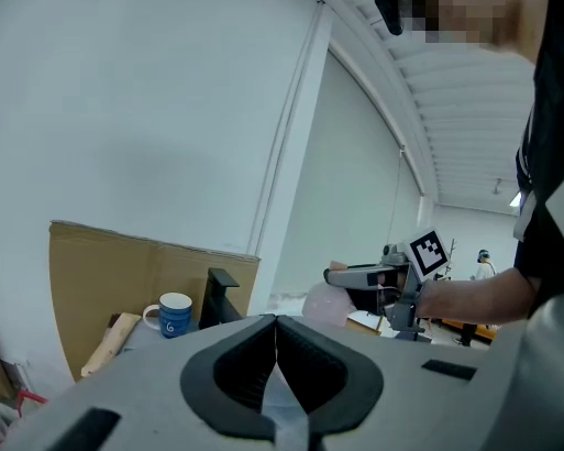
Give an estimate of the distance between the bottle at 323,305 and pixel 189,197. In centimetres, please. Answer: They're about 42.5 centimetres apart.
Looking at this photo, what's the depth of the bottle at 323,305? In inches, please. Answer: Somewhere near 9.9 inches.
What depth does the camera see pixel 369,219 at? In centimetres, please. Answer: I'd estimate 145.1 centimetres.
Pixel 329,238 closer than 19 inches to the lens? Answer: No.
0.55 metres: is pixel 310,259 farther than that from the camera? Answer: Yes.
